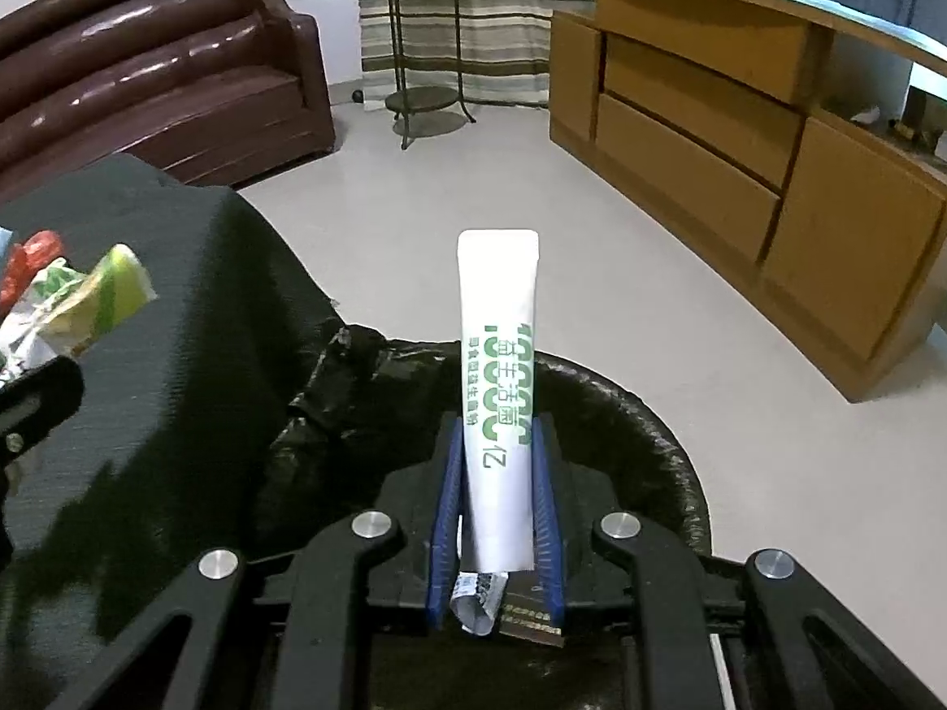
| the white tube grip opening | 1.6 centimetres. |
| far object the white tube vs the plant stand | The plant stand. |
